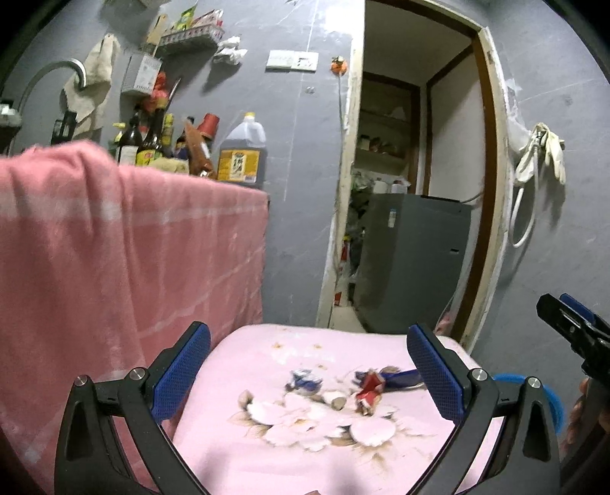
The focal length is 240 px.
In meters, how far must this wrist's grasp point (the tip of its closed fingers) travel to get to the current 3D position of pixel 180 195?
0.154

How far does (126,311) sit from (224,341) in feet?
0.849

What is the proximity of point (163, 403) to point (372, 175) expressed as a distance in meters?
2.143

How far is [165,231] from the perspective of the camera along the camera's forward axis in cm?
17.0

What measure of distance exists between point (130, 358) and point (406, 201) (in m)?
1.185

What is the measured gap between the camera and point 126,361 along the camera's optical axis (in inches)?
4.46

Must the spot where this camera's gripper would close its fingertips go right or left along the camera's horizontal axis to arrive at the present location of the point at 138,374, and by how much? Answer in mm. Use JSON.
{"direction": "left", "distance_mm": 60}

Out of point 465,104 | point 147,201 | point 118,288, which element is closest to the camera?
point 118,288

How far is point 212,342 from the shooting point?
33.9 cm

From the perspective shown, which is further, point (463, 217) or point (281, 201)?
point (463, 217)

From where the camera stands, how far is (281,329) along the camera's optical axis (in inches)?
15.99

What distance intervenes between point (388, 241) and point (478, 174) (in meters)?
0.737

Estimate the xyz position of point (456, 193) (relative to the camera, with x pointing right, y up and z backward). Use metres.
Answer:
(1.020, 0.424, -1.305)

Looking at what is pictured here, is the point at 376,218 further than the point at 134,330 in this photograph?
Yes

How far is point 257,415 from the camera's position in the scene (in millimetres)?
208

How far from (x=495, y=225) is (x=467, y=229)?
0.401 metres

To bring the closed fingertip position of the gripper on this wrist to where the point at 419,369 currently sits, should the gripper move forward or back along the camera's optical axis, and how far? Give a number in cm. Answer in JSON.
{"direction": "back", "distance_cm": 4.3}

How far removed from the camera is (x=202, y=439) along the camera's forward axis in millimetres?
162

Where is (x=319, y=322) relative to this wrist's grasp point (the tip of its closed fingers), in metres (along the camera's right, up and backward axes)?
(0.048, -0.205, -0.686)

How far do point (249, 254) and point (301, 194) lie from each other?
0.304 m

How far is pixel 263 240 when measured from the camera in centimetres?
64.2

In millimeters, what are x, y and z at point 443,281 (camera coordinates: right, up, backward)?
(790, -147, -1175)

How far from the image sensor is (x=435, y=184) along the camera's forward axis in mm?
1607

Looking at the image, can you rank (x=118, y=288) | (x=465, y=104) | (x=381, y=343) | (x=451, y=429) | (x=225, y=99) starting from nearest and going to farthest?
(x=118, y=288) → (x=451, y=429) → (x=381, y=343) → (x=225, y=99) → (x=465, y=104)

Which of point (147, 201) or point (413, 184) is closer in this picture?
point (147, 201)

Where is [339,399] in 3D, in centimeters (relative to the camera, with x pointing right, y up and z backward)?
(4.1, -17.9, -25.0)

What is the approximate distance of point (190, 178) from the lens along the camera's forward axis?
0.210m
